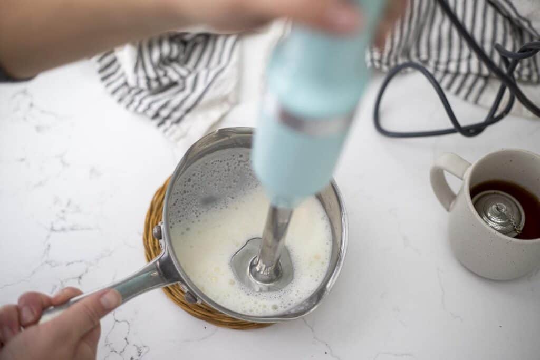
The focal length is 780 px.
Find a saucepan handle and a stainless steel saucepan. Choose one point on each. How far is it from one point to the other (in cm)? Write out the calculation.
Saucepan handle: at (130, 284), depth ≈ 66.8 cm
Stainless steel saucepan: at (169, 256), depth ≈ 67.1 cm
Offset in the image plane ≈ 4.0 cm
Depth offset = 67.1 − 66.8 = 0.3 cm
Distance = √(offset in the image plane² + depth offset²) = √(4.0² + 0.3²) = 4.0 cm
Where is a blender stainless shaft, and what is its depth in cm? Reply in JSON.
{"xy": [266, 254], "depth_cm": 69.7}
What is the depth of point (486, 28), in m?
0.896
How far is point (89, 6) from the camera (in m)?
0.618
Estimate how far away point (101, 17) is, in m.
0.618
